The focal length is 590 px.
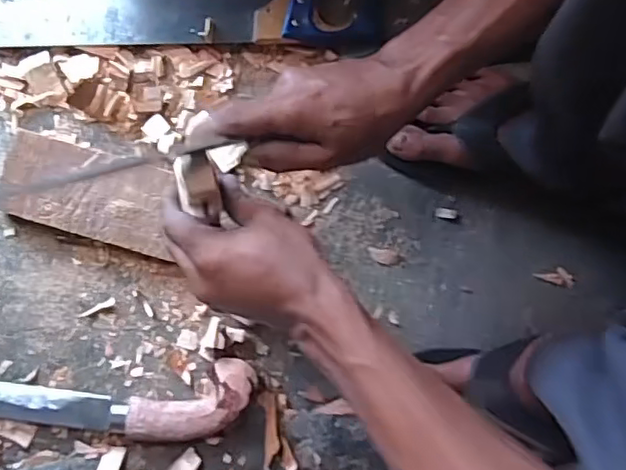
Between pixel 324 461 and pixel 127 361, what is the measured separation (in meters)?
0.204

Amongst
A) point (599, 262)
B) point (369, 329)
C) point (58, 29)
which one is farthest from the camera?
point (599, 262)

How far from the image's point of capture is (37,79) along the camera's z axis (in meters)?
0.547

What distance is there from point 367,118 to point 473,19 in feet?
0.301

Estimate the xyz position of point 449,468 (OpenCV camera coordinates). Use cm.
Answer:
(7.0, 12.3, 35.8)

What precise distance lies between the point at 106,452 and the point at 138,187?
248 millimetres

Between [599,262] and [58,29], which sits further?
[599,262]

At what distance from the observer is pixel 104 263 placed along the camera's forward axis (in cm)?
56.6

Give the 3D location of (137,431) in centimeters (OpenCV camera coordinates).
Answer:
(-16.1, 17.5, 54.9)

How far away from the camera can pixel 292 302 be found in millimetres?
398

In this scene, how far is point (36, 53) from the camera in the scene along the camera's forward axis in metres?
0.550

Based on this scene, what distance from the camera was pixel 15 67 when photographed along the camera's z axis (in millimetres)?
548

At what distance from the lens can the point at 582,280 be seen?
62.7 centimetres

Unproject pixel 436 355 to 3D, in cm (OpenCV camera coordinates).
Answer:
(11.1, 10.8, 60.3)

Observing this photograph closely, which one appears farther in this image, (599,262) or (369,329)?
(599,262)

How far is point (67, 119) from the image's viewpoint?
564 mm

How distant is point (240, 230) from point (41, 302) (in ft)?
0.891

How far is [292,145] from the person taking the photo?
40.4cm

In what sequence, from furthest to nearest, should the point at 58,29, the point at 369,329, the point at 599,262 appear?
the point at 599,262 → the point at 58,29 → the point at 369,329

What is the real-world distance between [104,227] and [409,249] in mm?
296

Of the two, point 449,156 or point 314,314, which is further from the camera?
point 449,156

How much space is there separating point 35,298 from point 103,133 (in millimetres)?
174

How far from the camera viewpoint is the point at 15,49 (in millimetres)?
548
